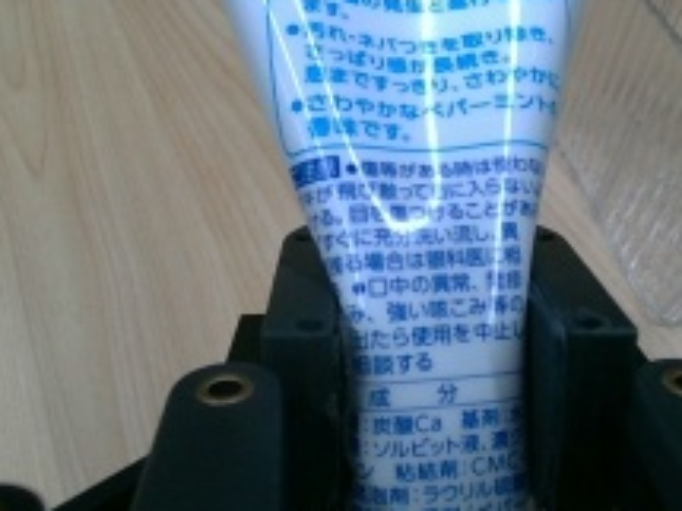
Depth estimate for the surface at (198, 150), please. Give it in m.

I'd estimate 0.266m.

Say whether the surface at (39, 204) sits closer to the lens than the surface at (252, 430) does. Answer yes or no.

no

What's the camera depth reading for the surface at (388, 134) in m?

Estimated at 0.081m.

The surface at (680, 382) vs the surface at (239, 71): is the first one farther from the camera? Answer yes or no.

no

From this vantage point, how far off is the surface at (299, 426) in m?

Its depth is about 0.076m.

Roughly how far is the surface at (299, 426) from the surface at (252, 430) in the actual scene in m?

Just about 0.014m.

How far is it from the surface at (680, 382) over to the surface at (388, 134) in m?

0.042m or so.

